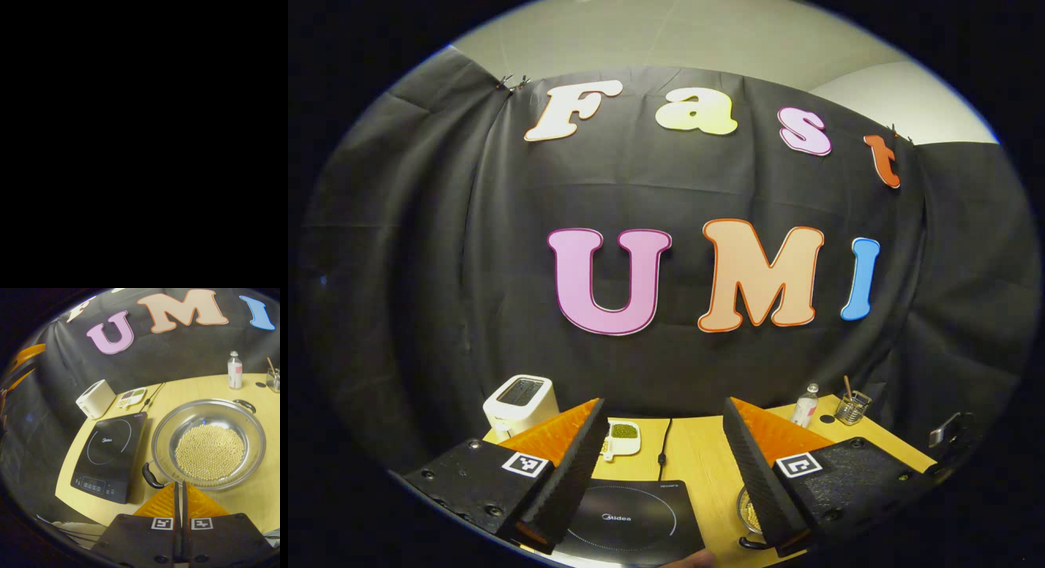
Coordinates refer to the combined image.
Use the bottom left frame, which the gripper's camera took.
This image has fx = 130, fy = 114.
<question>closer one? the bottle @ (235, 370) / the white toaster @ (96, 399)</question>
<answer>the bottle</answer>
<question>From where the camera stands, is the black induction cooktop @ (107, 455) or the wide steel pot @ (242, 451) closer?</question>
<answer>the wide steel pot</answer>
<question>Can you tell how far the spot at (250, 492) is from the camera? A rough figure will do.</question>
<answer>approx. 159 millimetres</answer>
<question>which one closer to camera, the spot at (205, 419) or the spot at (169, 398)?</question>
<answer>the spot at (205, 419)</answer>
